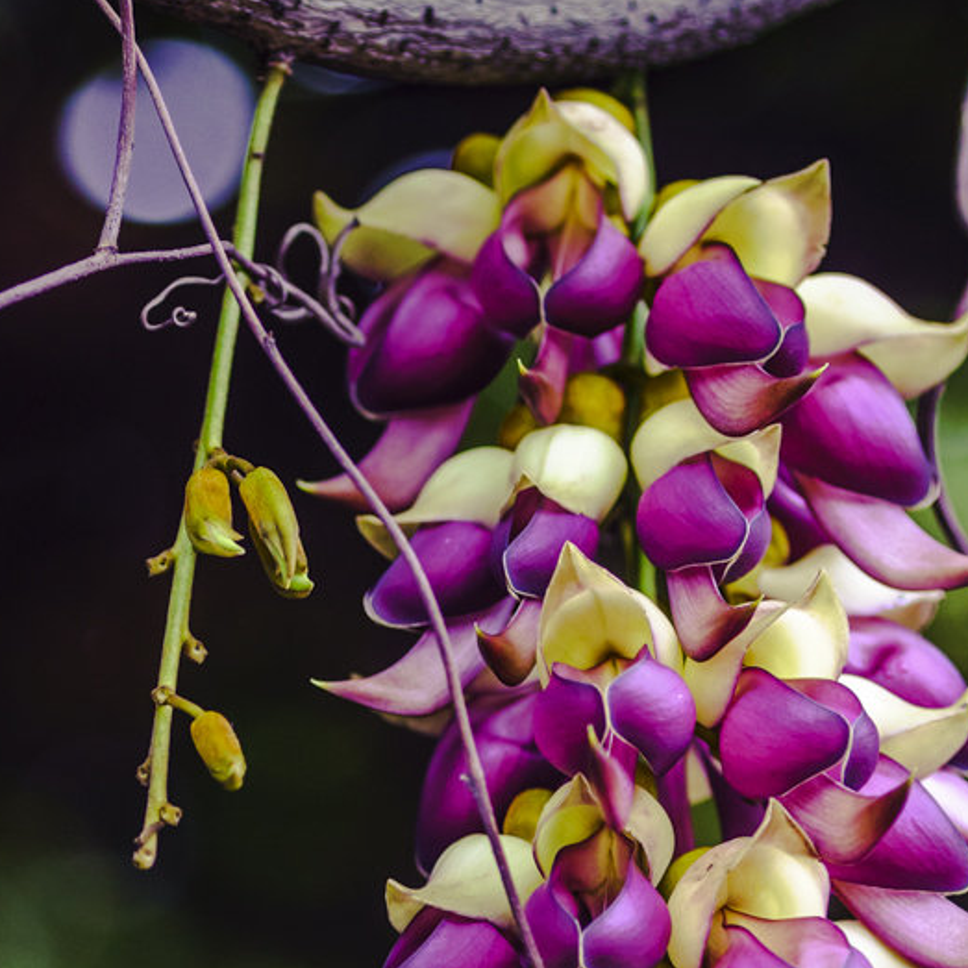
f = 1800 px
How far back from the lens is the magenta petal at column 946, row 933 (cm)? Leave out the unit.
32.8

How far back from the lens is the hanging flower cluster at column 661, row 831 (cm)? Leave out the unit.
31.5

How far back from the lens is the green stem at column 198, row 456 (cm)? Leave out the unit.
32.7

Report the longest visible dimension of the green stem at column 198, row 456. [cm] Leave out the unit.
14.3

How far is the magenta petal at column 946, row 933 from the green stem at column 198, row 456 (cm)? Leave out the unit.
16.1

